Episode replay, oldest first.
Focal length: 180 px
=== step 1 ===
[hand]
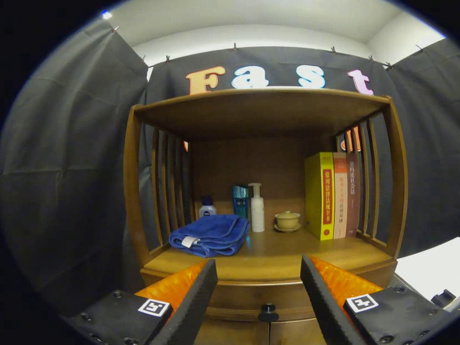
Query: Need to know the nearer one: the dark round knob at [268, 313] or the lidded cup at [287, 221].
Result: dark round knob
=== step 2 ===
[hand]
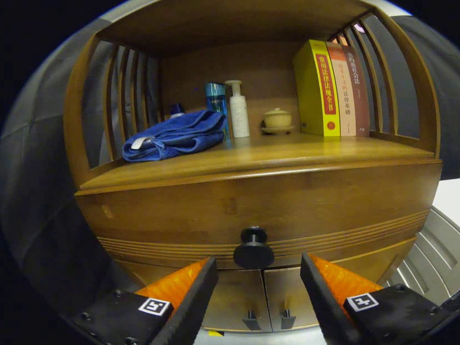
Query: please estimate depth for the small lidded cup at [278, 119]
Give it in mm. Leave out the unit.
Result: 418
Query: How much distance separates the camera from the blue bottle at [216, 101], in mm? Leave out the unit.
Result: 447
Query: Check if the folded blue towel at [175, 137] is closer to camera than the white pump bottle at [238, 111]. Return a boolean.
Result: true
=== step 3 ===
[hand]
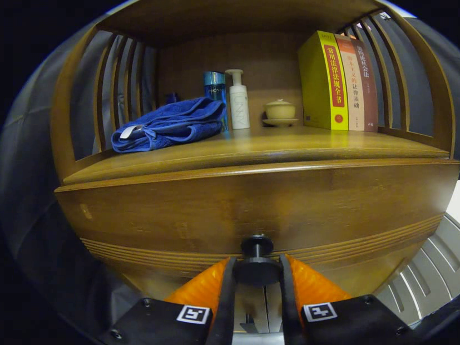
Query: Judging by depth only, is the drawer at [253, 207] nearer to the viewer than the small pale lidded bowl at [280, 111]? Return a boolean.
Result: true
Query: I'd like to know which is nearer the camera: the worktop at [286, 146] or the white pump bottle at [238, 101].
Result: worktop
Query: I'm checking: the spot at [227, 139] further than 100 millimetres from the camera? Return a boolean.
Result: true
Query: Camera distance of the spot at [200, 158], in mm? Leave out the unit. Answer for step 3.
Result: 146
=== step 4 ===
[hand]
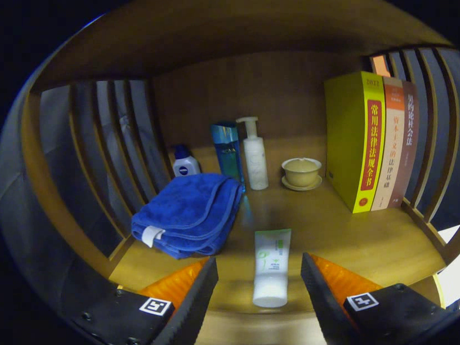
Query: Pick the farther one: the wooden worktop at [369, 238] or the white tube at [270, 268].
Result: wooden worktop
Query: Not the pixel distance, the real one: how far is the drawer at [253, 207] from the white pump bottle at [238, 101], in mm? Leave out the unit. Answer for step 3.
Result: 381
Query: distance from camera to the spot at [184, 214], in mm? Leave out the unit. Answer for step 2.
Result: 193
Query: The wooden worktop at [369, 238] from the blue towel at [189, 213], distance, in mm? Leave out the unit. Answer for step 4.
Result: 289
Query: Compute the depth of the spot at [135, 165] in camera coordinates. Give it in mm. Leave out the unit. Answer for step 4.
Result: 364
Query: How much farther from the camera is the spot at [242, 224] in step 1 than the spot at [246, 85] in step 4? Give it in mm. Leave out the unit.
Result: 105
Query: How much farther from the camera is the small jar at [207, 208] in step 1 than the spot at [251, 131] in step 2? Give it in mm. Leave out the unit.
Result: 117
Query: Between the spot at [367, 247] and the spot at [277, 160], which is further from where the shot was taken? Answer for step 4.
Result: spot at [277, 160]
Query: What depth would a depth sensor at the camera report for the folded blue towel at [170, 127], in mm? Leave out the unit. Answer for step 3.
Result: 241
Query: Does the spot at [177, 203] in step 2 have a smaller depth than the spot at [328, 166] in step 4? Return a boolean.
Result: true
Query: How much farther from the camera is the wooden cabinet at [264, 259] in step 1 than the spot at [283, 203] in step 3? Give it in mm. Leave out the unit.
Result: 233
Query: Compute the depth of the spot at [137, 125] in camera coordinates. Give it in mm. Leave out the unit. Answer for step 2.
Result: 406
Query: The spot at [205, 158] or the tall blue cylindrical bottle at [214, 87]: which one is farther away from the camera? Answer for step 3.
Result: tall blue cylindrical bottle at [214, 87]
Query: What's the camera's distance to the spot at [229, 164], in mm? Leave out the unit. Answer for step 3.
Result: 142
